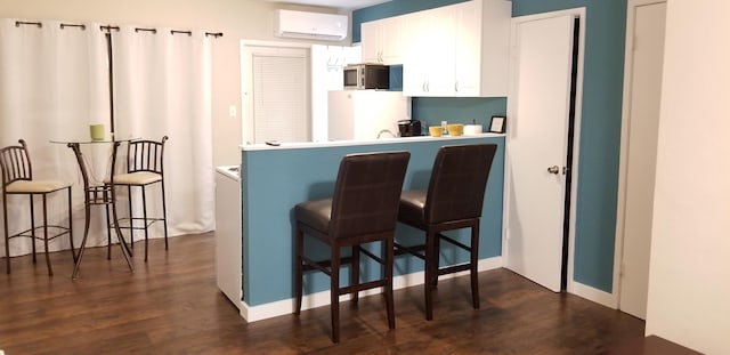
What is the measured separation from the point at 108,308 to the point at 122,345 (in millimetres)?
611

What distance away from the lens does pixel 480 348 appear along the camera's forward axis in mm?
3262

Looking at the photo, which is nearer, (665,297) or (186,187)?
(665,297)

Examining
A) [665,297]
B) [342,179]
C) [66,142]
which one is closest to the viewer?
[665,297]

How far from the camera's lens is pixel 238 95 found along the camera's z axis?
6055 mm

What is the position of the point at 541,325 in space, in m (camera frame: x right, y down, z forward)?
(1.07, 0.90, 3.58)

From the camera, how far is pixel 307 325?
358cm

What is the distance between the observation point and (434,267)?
381 centimetres

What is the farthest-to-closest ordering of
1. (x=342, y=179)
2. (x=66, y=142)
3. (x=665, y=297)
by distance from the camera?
1. (x=66, y=142)
2. (x=342, y=179)
3. (x=665, y=297)

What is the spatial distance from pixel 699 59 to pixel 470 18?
2.32 metres

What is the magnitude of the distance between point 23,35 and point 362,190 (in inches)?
137

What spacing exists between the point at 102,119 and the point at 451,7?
10.4 feet

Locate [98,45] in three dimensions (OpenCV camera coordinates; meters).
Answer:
(-2.32, -1.15, 5.14)

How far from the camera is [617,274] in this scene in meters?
3.79

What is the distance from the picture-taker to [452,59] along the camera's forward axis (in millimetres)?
4680

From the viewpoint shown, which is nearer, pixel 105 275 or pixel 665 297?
pixel 665 297

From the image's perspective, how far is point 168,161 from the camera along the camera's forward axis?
5598 mm

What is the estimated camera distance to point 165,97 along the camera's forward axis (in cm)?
548

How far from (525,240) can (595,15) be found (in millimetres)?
1674

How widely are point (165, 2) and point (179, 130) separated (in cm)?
120

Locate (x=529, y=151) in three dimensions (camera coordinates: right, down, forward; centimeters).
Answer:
(121, -19, 431)

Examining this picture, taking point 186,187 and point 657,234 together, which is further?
point 186,187

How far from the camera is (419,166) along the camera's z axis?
4223 millimetres
